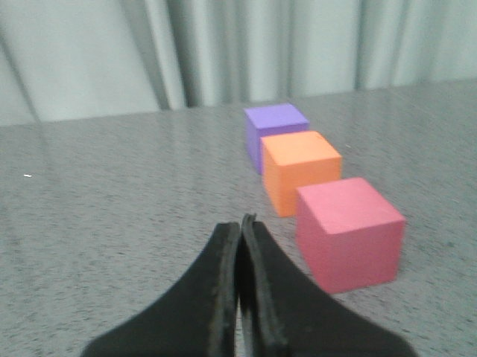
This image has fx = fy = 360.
If the gripper picked up the purple foam cube near [277, 119], would it bring it closer to the camera or farther from the camera to place it at the pink foam cube near [350, 230]?
[1] farther [2] closer
2
Compared with the purple foam cube near [277, 119], is the pink foam cube near [350, 230] down or up in the picture?
[1] down [2] up
1
Would the pink foam cube near [350, 230] have to shift to the right or to the left to be centred horizontally in the shot?
[1] left [2] right
1
Taking the purple foam cube near [277, 119] as the fixed target, in which direction, right or left, must the pink foam cube near [350, 230] travel within the frame?
[1] left [2] right
1
Is the pink foam cube near [350, 230] less than 50mm in width?
[1] No [2] Yes
1
